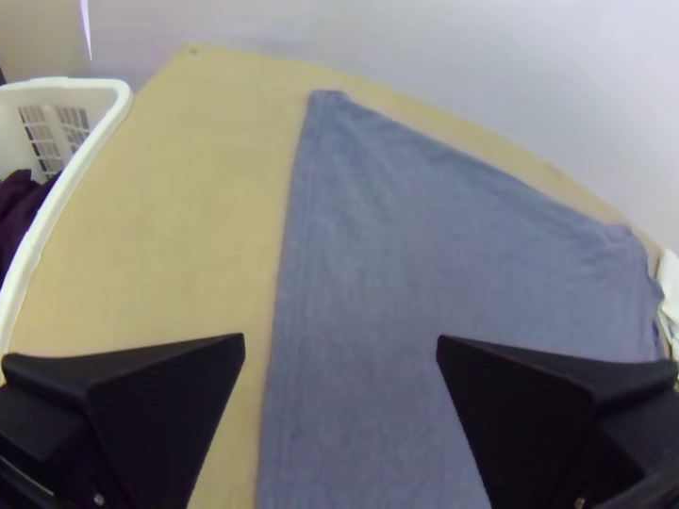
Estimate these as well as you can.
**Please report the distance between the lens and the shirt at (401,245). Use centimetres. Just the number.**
28.9

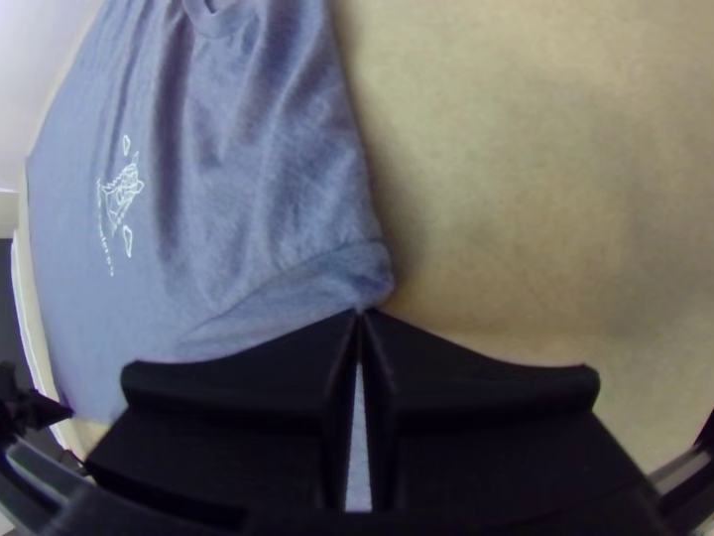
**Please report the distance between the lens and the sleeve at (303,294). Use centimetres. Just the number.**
12.3

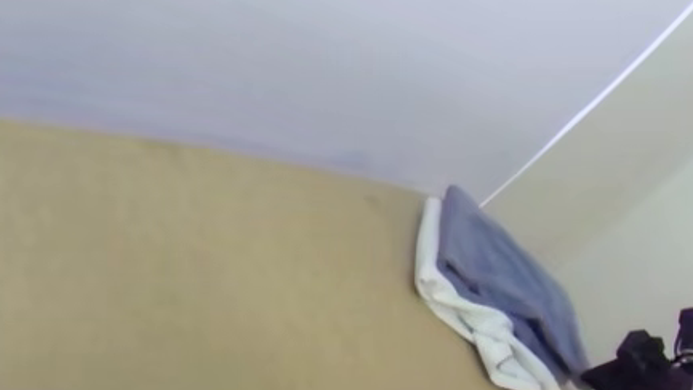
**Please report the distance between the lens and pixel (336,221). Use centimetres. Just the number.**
65.8

